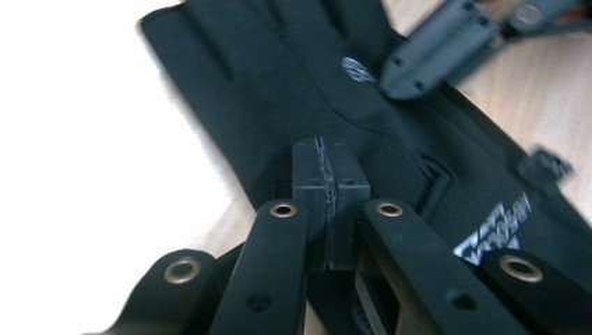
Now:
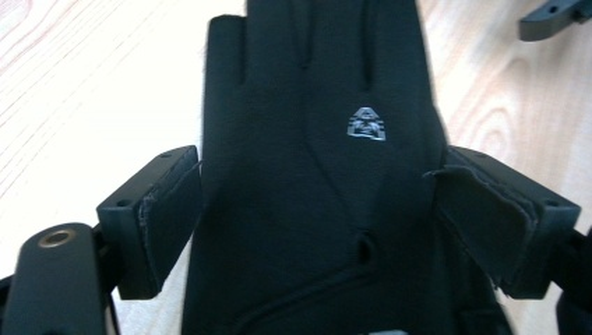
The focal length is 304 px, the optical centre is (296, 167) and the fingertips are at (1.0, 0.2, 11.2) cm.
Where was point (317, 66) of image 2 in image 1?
[293, 31]
